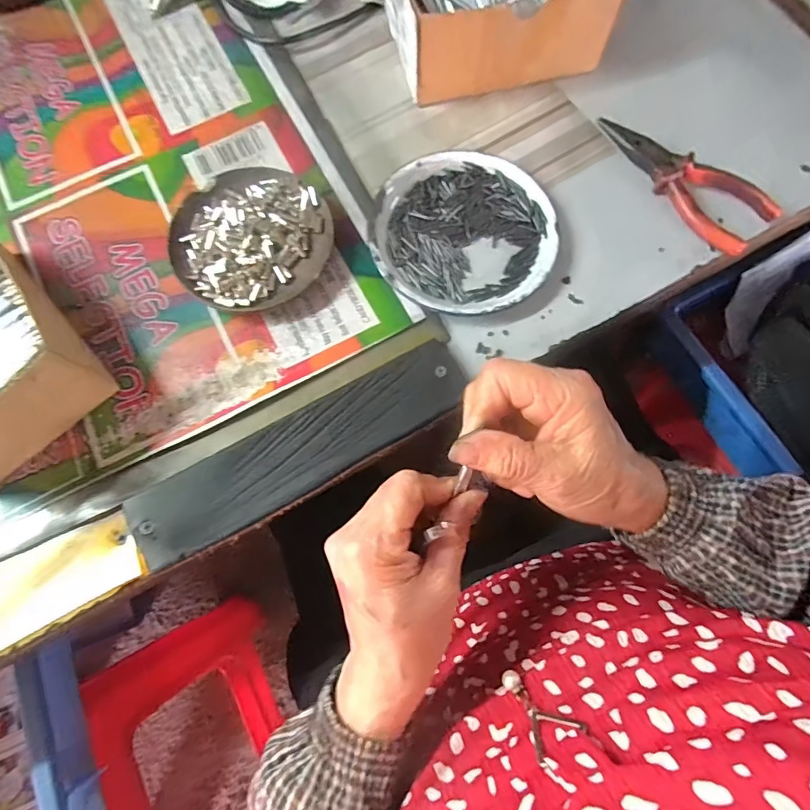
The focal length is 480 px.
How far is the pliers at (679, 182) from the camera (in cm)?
36.9
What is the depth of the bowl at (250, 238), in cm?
34.8
